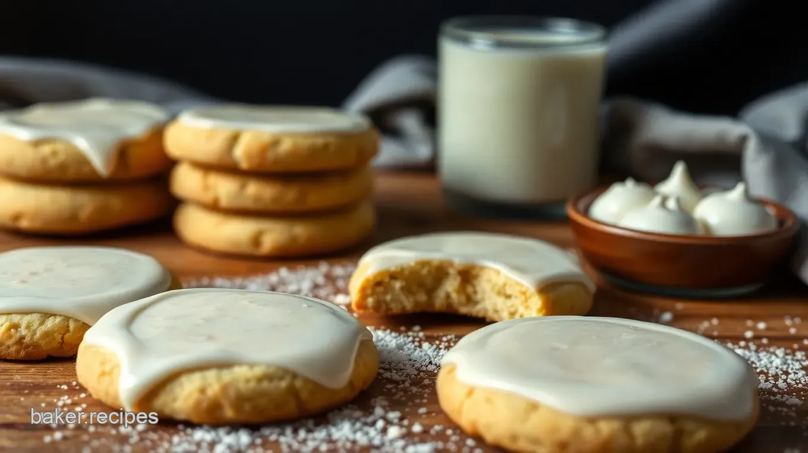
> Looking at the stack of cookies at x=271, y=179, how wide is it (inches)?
3.0 inches.
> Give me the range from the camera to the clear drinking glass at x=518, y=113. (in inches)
22.1 inches.
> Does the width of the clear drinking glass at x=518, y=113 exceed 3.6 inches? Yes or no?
No.
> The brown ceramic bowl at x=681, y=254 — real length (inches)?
2.9 inches.
